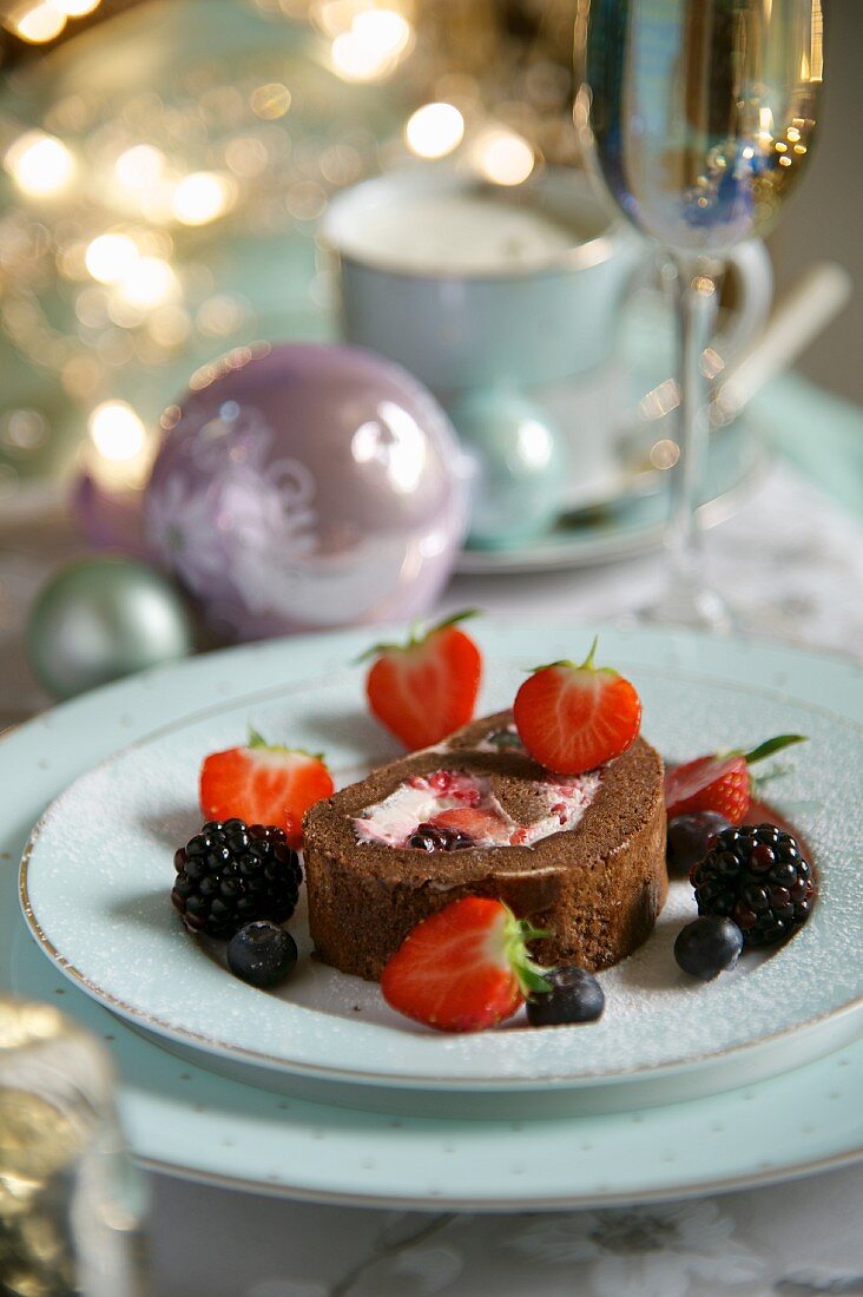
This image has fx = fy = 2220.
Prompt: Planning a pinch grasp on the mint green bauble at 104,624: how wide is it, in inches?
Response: Maybe 1.6 inches.

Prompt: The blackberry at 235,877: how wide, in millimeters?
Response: I'd put it at 26 millimeters.

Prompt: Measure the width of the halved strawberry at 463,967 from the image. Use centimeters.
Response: roughly 3.1 centimeters

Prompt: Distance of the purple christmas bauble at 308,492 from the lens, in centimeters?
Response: It's about 55.6 centimeters away.

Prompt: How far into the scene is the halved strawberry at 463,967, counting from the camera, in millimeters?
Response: Approximately 398 millimeters.

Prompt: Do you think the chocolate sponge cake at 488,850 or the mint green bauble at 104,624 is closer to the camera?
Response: Going with the chocolate sponge cake.

